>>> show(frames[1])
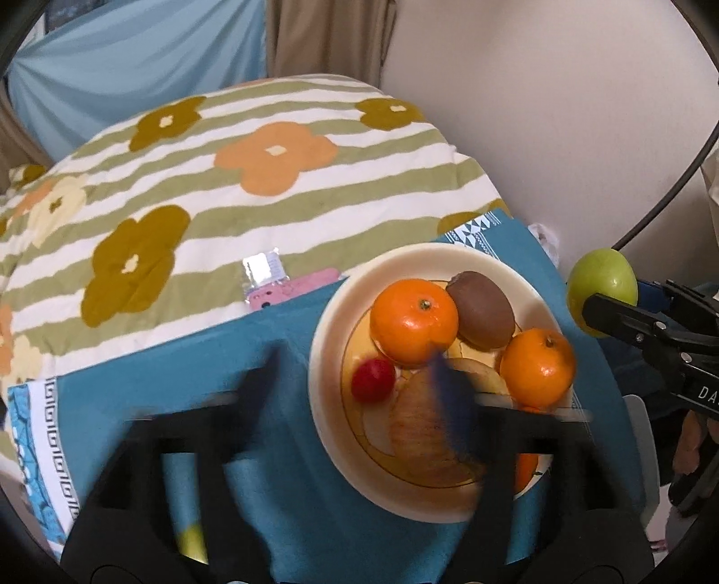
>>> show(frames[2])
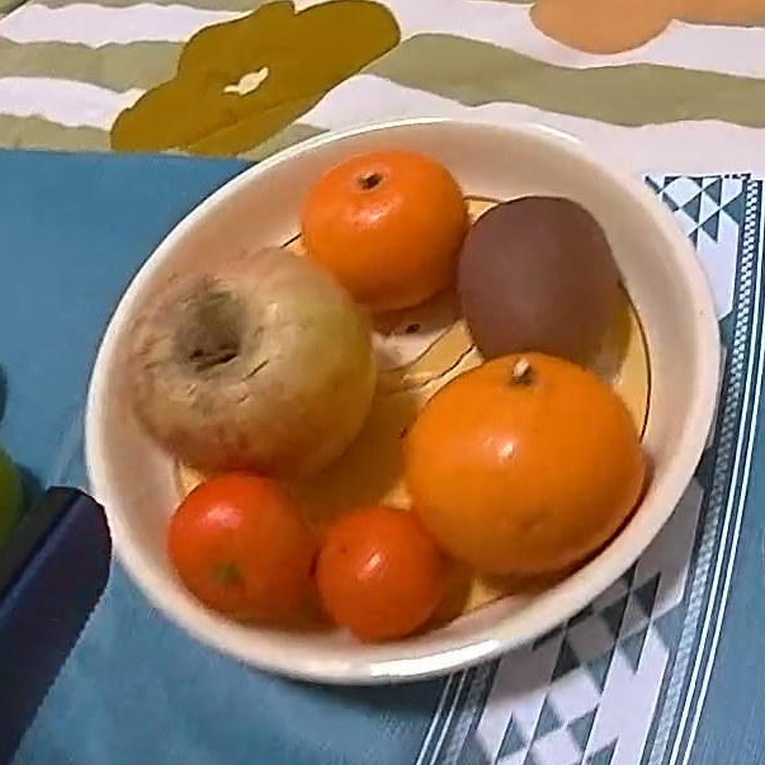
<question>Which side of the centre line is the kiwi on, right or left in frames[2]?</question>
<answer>right</answer>
